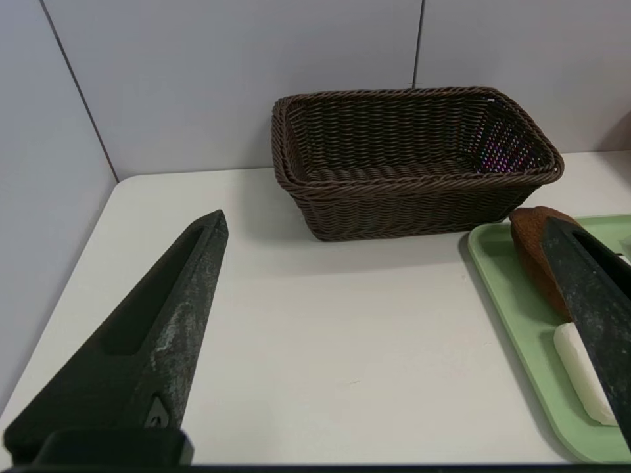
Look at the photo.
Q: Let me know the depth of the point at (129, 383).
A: 0.069 meters.
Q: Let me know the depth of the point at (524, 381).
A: 0.343 meters.
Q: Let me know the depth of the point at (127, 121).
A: 0.554 meters.
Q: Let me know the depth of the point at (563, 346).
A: 0.346 meters.
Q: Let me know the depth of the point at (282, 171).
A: 0.413 meters.
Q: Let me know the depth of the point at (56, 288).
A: 0.451 meters.
